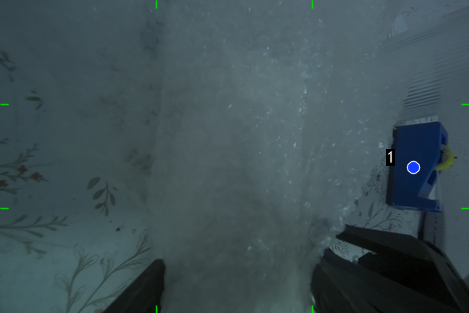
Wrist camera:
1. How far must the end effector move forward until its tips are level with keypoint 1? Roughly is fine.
236 mm.
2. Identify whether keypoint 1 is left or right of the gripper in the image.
Right.
